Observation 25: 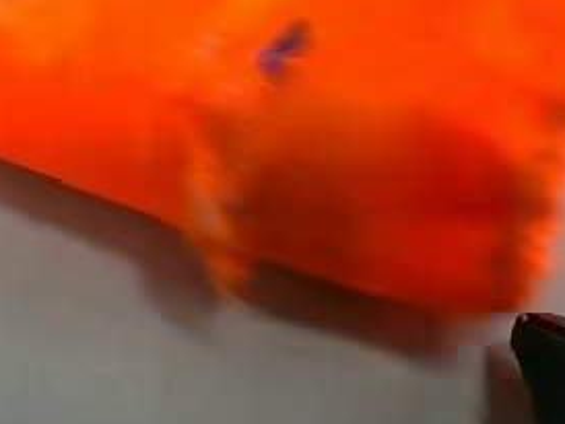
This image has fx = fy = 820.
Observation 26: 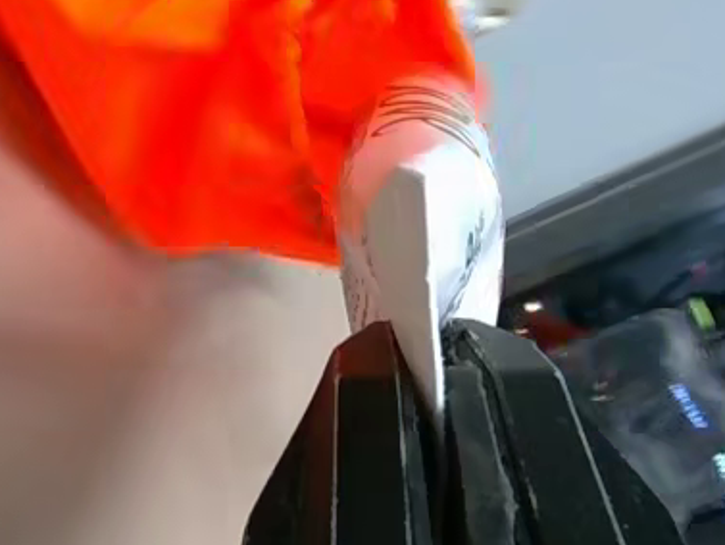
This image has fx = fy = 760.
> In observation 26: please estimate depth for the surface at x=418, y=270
7.8 cm or so.
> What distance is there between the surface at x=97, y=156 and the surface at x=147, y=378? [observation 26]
About 5.1 cm, straight-line.
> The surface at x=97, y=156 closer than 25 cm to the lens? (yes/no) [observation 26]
yes
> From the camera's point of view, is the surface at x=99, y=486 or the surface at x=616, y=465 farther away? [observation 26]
That's the surface at x=99, y=486.
